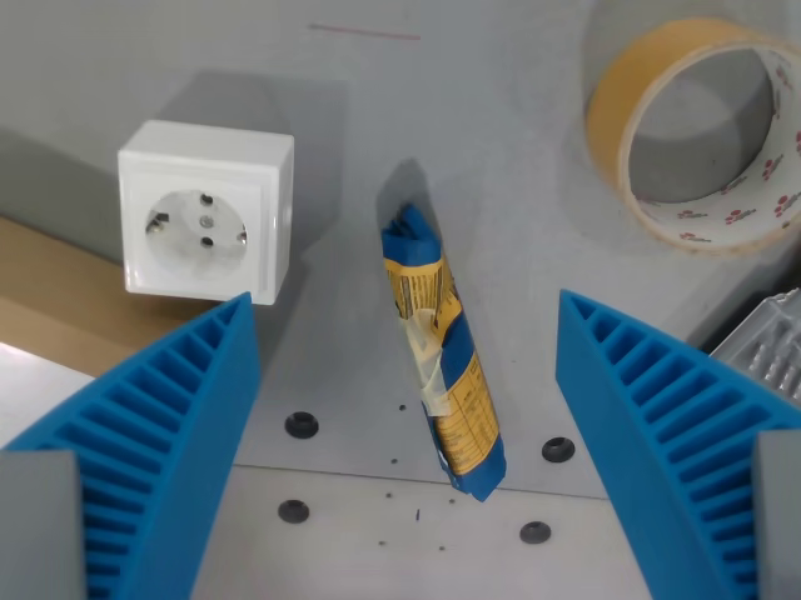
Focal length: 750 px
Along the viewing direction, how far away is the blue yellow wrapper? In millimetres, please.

approximately 359 mm

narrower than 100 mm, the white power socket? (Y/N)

Y

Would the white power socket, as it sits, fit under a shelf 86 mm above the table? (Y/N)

Y

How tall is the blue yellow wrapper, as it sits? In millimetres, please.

approximately 38 mm

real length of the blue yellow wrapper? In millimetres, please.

approximately 150 mm

